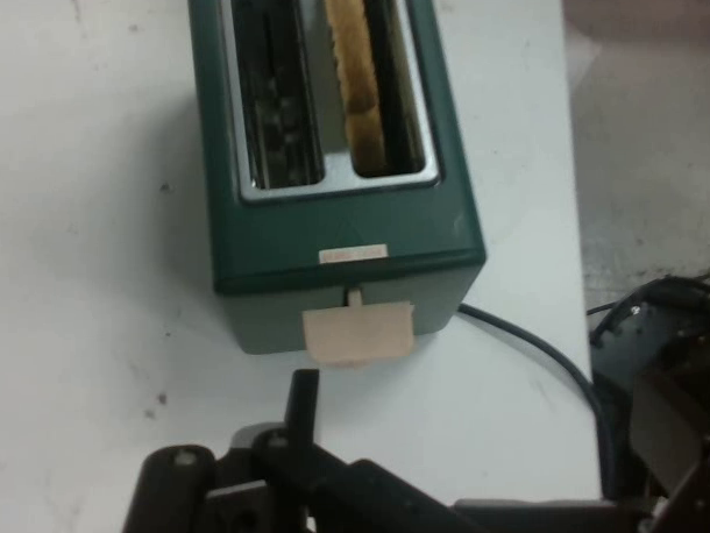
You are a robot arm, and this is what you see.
Input: Along the viewing direction, how far away is the toaster at x=342, y=247? I need it in centimetres.
Output: 31.8 centimeters.
Input: I need to know: is the lever at x=357, y=335 nearer the camera than the spot at x=265, y=118 is?
Output: Yep.
Input: Need depth of the spot at x=111, y=34 from the camera. I need it in centimetres.
Output: 52.8 centimeters.
Input: What's the length of the vector from the spot at x=111, y=34 to the toaster at x=342, y=247? I need it in centimetres.
Output: 32.0 centimeters.
